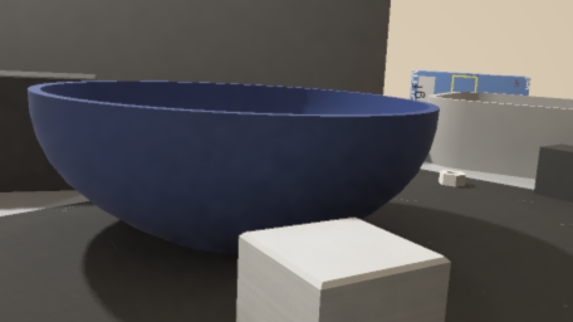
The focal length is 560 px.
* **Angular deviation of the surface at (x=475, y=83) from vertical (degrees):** 0
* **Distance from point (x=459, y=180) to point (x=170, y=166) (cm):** 26.1
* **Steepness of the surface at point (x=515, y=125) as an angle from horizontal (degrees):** 90
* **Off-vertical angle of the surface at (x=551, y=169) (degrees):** 0
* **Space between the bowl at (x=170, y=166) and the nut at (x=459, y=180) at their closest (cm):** 9.8
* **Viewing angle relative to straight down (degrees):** 80
